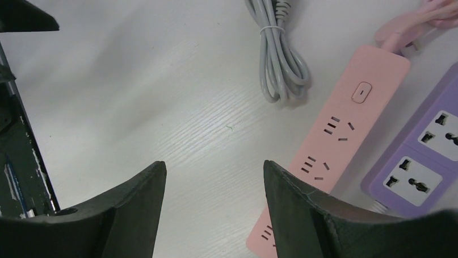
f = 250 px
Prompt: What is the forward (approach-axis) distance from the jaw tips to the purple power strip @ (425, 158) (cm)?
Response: 4.0

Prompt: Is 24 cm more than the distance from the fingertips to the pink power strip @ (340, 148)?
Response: Yes

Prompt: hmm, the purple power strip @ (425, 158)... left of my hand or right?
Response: right

